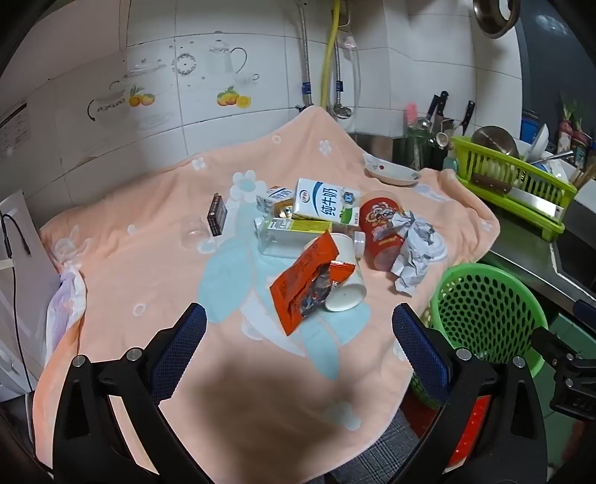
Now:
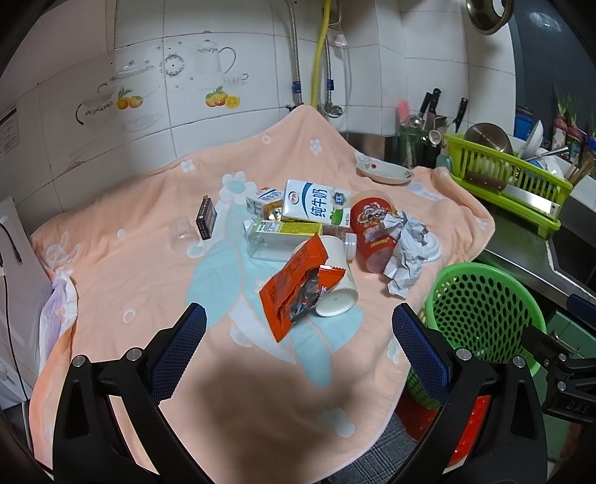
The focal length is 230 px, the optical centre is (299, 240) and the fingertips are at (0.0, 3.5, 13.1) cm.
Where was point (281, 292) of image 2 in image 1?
[292, 287]
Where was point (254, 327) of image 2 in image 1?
[265, 322]
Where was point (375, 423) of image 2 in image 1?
[380, 418]
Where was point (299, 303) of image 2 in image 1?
[309, 298]
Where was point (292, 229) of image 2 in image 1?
[303, 227]
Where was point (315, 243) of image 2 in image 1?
[326, 240]
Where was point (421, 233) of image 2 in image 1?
[427, 233]
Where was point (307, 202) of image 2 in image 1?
[317, 200]
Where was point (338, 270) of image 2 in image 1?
[348, 266]
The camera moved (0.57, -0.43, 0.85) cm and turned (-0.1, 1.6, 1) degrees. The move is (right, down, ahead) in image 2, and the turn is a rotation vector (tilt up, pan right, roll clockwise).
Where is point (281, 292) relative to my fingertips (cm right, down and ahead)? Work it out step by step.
In image 1: (292, 287)
Lens distortion: small
Corrected for the turn = (292, 287) rotated by (0.1, -1.6, -1) degrees = (286, 287)
Shift in x = 286 - 281 = 5 px, too small to triangulate
Depth ≈ 26.2 cm
Right of the camera ≈ -2.1 cm
Down from the camera ≈ 6.1 cm
Offset = (right, down, depth) - fingertips = (-2.1, 6.1, 26.2) - (0.0, 3.5, 13.1) = (-2.1, 2.6, 13.1) cm
If I closed now, would that point be between the fingertips? no
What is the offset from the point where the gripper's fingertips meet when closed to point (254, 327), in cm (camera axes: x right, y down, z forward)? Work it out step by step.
In image 1: (265, 322)
Lens distortion: small
Corrected for the turn = (265, 322) rotated by (0.1, -1.6, -1) degrees = (260, 323)
Shift in x = 260 - 254 = 6 px, too small to triangulate
Depth ≈ 25.8 cm
Right of the camera ≈ -5.4 cm
Down from the camera ≈ 10.5 cm
Offset = (right, down, depth) - fingertips = (-5.4, 10.5, 25.8) - (0.0, 3.5, 13.1) = (-5.4, 7.0, 12.7) cm
If I closed now, would that point be between the fingertips? no
